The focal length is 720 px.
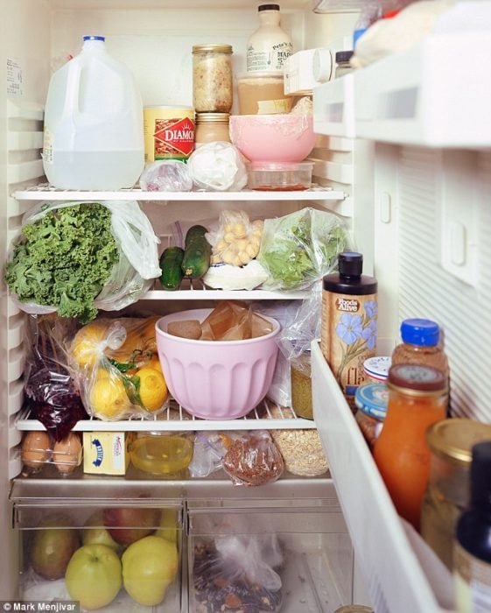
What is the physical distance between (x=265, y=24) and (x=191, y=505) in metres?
1.01

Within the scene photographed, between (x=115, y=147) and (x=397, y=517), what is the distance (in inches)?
39.3

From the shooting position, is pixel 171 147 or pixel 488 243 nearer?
pixel 488 243

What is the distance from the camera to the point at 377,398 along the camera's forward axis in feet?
2.63

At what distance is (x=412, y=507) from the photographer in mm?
692

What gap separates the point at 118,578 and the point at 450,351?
35.4 inches

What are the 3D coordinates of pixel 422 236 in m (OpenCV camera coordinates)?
(0.25, -0.10, 1.01)

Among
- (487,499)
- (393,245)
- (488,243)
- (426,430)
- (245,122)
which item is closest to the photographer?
(487,499)

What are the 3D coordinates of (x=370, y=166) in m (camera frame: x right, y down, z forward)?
(0.22, -0.24, 1.25)

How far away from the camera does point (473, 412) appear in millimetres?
797

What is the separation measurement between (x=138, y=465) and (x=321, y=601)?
48cm

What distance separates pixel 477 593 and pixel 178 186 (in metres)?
1.03

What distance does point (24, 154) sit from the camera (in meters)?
1.45

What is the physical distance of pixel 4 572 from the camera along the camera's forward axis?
1424 millimetres

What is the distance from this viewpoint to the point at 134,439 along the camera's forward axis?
4.92 ft

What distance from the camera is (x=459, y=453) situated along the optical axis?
1.86 feet

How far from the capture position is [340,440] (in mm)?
844

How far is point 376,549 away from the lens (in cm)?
63

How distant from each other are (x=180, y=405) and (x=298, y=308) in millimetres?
308

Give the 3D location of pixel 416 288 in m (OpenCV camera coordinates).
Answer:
(0.25, -0.03, 1.05)

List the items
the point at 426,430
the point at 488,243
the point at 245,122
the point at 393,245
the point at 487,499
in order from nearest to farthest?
the point at 487,499
the point at 426,430
the point at 488,243
the point at 393,245
the point at 245,122

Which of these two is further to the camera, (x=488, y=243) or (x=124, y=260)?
(x=124, y=260)

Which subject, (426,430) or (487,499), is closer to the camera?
(487,499)
